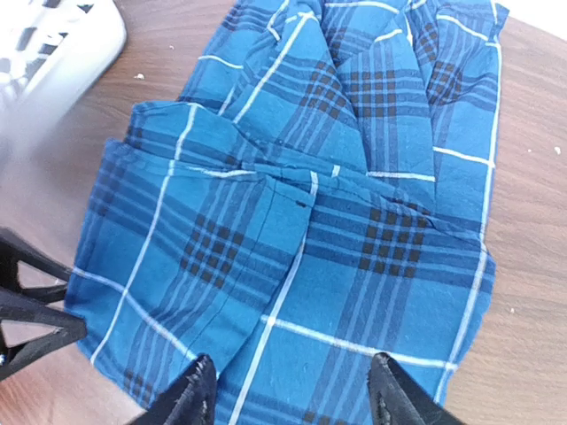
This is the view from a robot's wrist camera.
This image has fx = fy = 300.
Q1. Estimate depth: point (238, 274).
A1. Around 172mm

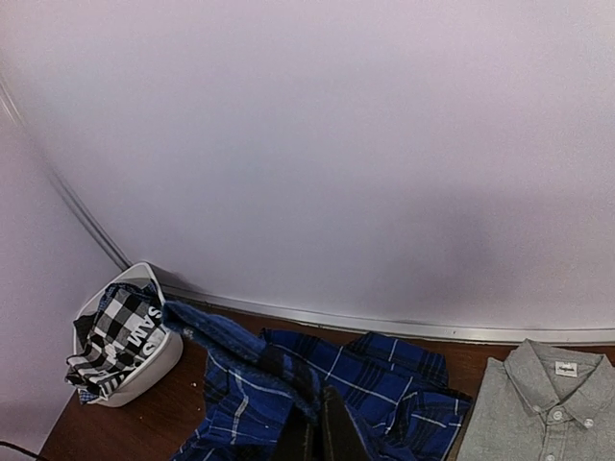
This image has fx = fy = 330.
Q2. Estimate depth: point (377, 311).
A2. Around 518mm

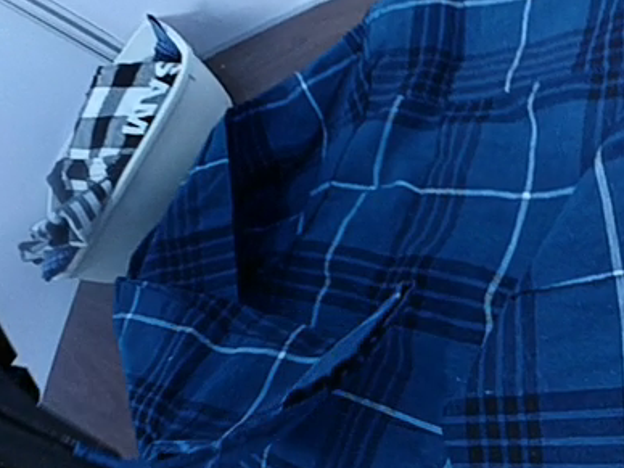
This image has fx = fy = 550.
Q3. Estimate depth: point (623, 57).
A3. Around 217mm

